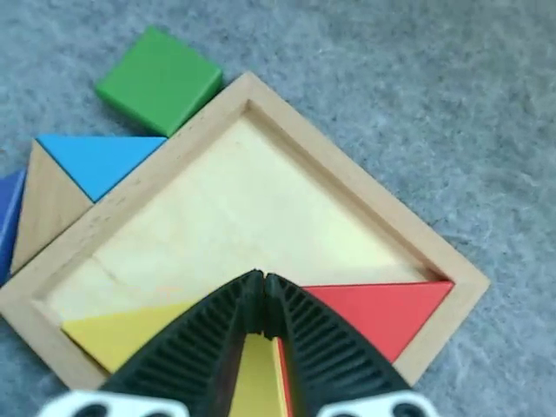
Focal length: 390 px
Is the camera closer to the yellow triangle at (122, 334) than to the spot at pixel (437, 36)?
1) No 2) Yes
2) Yes

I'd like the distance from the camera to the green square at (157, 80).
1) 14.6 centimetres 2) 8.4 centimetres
1) 14.6 centimetres

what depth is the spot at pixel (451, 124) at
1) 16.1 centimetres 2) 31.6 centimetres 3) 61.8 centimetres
1) 16.1 centimetres

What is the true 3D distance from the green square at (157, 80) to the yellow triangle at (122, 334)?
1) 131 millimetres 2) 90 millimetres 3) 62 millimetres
2) 90 millimetres

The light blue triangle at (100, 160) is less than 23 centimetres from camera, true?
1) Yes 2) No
1) Yes

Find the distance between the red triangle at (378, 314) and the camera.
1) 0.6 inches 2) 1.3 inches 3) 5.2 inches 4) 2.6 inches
3) 5.2 inches

